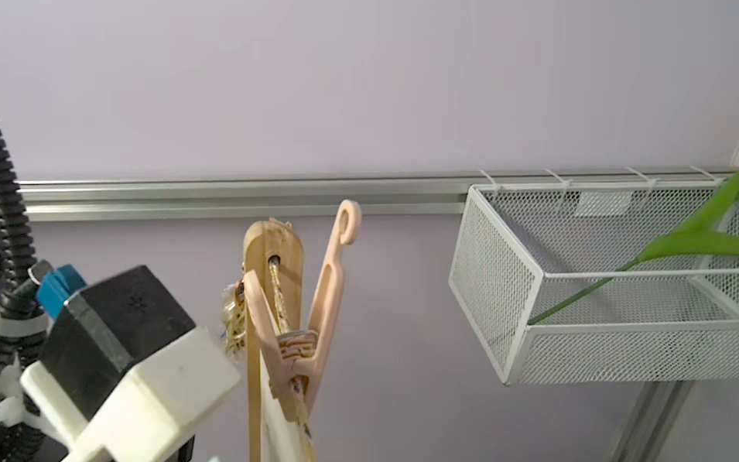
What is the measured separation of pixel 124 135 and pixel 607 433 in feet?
2.125

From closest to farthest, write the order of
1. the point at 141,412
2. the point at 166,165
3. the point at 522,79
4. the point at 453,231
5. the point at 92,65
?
the point at 141,412 < the point at 92,65 < the point at 166,165 < the point at 522,79 < the point at 453,231

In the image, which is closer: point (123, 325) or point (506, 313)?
point (123, 325)

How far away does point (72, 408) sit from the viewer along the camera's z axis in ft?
0.424

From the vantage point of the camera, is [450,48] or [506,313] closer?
[506,313]

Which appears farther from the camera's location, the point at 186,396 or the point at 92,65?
the point at 92,65

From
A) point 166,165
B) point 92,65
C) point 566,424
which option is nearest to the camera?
point 92,65

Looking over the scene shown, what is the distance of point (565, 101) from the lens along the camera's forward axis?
52.5 cm

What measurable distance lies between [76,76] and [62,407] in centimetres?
37.7

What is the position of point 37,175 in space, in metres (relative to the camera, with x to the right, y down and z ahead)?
(-0.307, -0.049, 0.440)

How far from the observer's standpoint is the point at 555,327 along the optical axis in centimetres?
41.7

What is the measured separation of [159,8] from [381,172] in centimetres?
23.5

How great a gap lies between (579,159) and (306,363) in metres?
0.438

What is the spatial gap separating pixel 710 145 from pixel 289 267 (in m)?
0.496

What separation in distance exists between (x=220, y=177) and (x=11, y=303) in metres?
0.354

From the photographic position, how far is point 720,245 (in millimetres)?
525

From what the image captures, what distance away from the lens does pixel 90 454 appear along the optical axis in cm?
12.9

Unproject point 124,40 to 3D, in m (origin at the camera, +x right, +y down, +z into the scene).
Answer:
(-0.206, -0.147, 0.421)

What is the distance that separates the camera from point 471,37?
1.592 ft

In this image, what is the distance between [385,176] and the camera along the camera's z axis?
0.506 metres

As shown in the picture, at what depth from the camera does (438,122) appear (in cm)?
50.6

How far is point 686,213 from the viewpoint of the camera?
566 mm

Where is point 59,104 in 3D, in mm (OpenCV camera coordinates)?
(-271, -103, 425)
